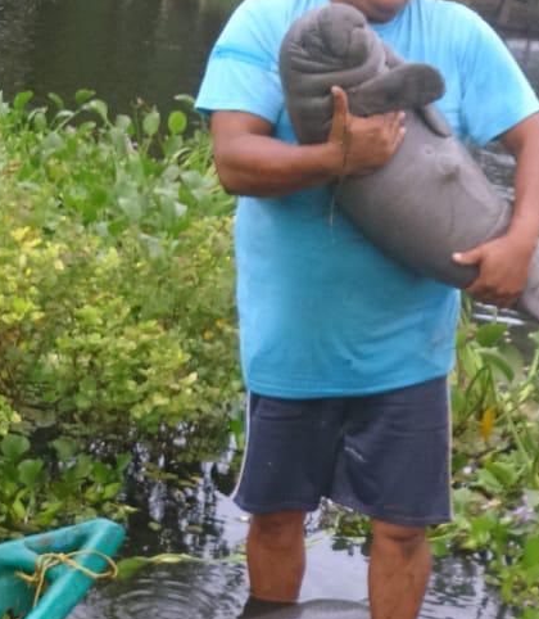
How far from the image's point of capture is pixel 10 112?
26.7 ft

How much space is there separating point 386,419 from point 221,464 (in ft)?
5.93

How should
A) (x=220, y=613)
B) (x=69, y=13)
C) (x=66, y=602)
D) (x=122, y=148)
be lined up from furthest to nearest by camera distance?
1. (x=69, y=13)
2. (x=122, y=148)
3. (x=220, y=613)
4. (x=66, y=602)

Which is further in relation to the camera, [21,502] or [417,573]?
[21,502]

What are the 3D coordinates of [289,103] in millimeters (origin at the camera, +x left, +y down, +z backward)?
(-44, -460, -3078)

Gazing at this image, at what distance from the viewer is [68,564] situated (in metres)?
3.16

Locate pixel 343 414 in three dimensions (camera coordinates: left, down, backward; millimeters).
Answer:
(-183, 259, -3425)

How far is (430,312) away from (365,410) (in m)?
0.29

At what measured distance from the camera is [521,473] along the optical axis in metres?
5.06

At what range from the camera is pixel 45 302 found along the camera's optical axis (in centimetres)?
444

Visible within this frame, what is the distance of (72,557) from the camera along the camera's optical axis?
318cm

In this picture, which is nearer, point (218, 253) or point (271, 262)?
point (271, 262)

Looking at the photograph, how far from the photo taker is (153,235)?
18.4 feet

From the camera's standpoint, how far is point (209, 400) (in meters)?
4.62

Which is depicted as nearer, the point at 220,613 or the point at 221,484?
the point at 220,613

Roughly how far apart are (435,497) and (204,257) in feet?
5.55

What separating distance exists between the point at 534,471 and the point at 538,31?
4801cm

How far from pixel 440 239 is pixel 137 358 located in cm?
142

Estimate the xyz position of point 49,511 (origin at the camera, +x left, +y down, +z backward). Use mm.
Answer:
(670, 616, -4271)

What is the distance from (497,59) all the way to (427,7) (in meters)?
0.21

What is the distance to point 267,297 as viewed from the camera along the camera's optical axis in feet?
10.9

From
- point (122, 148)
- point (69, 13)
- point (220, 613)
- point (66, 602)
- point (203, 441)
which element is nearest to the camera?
point (66, 602)

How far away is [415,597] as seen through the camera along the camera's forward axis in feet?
11.7
